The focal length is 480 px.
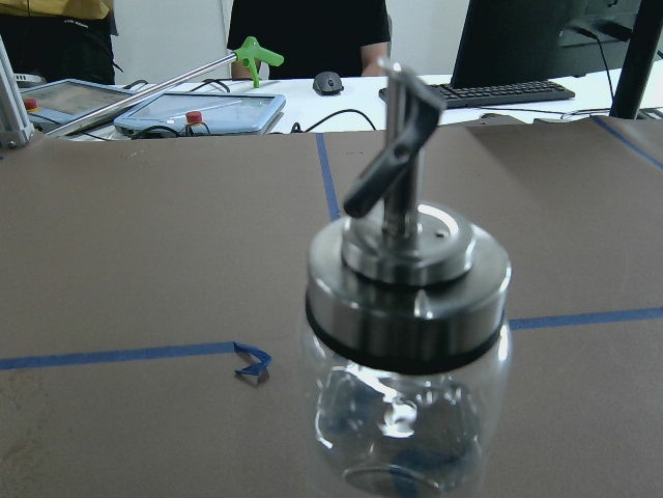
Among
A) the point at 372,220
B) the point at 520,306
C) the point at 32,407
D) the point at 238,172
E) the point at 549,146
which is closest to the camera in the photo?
the point at 372,220

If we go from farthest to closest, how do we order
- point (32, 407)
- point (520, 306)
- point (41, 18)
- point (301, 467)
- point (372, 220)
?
point (41, 18) → point (520, 306) → point (32, 407) → point (301, 467) → point (372, 220)

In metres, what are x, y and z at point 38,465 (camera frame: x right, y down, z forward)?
(-0.154, 0.114, 0.250)

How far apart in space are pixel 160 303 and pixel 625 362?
0.326 m

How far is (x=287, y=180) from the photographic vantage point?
0.539m

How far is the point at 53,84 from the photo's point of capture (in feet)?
3.724

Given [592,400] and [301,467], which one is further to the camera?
[592,400]

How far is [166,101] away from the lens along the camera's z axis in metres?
1.016

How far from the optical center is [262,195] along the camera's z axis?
1.666ft

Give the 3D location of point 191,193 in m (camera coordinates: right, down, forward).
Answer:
(-0.151, -0.058, 0.512)

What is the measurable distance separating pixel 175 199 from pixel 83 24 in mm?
1288

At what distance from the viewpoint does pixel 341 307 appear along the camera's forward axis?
0.119 metres

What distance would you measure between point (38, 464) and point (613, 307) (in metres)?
0.385

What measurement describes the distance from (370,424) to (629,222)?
432 mm

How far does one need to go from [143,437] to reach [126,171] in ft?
1.229

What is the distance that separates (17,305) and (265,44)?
1264 mm

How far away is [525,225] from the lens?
0.456 m

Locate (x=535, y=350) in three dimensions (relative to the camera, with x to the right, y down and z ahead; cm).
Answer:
(13.5, 6.9, 32.0)

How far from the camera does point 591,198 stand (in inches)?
19.73

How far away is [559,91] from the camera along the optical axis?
114.2cm

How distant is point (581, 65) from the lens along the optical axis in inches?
31.26

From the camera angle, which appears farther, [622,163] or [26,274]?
[622,163]

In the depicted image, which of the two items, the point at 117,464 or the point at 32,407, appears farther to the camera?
the point at 32,407
